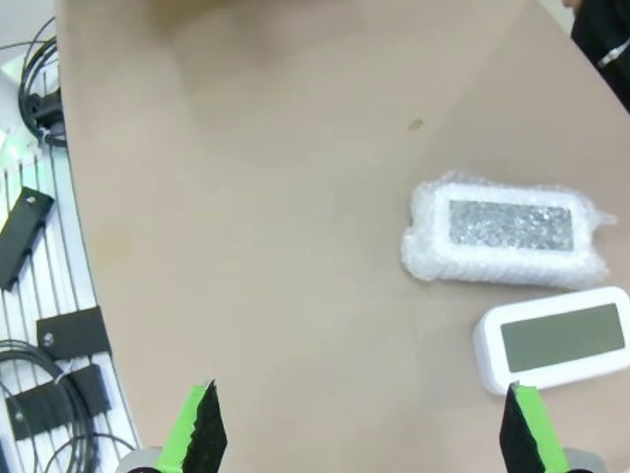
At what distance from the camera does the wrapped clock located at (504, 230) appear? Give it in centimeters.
40.6 cm, roughly.

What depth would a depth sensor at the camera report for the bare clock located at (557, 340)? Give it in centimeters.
Depth: 37.4 cm.

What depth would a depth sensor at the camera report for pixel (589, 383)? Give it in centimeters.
40.1 cm.

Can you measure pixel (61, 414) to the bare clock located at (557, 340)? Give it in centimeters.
The distance is about 56.2 cm.

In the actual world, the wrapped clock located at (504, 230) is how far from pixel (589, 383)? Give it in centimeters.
My estimate is 16.3 cm.

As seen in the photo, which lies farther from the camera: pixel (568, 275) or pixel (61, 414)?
Pixel (61, 414) is further away.

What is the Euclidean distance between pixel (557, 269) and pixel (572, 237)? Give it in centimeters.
The distance is about 3.4 cm.

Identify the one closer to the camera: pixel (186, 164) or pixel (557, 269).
Closer: pixel (557, 269)

